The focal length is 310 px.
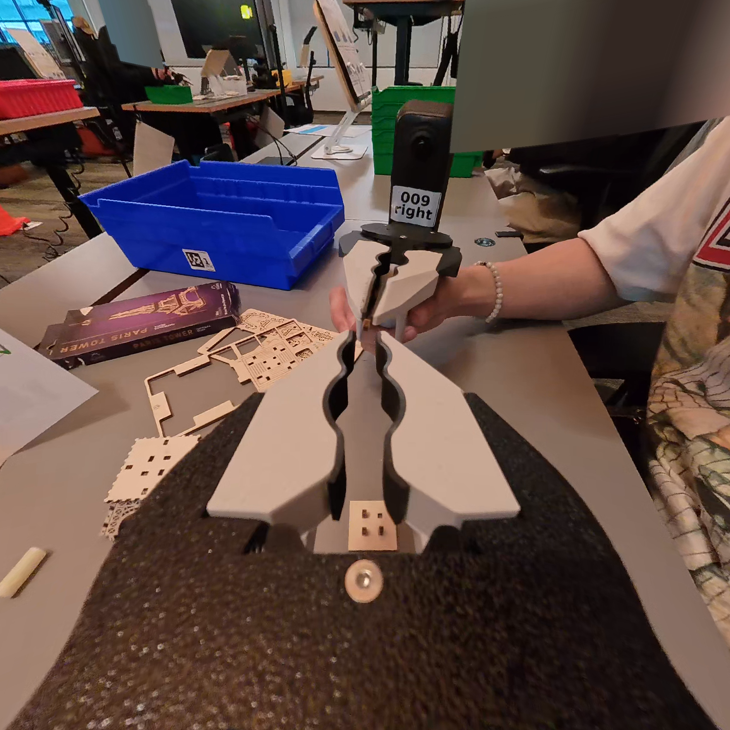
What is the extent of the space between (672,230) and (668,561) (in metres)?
0.269

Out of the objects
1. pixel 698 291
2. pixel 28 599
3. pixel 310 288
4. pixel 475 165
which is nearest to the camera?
pixel 28 599

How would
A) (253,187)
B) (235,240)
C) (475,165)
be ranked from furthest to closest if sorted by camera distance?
(475,165), (253,187), (235,240)

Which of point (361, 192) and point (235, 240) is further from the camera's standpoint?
point (361, 192)

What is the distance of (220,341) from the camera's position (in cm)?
35.6

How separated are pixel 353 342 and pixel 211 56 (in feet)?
13.019

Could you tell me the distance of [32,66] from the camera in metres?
3.442

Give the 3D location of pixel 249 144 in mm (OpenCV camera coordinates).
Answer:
(-1323, -2529, 3605)

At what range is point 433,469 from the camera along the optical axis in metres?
0.073

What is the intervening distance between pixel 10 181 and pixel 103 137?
1.065 m

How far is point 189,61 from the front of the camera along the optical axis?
15.770ft

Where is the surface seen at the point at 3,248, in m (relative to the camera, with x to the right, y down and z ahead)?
(-2.500, -0.806, 2.180)

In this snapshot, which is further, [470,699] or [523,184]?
[523,184]

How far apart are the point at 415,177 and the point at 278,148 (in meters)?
1.127

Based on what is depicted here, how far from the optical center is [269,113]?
3.448 m

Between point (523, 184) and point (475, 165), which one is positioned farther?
point (523, 184)

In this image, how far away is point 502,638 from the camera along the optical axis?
0.143ft

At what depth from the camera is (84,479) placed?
241mm

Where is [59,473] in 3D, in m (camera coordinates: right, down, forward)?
(-0.238, 0.085, 0.244)

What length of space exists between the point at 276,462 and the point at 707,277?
14.12 inches

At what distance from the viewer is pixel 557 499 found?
0.066m

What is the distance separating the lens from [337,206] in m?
0.521

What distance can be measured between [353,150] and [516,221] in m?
0.594
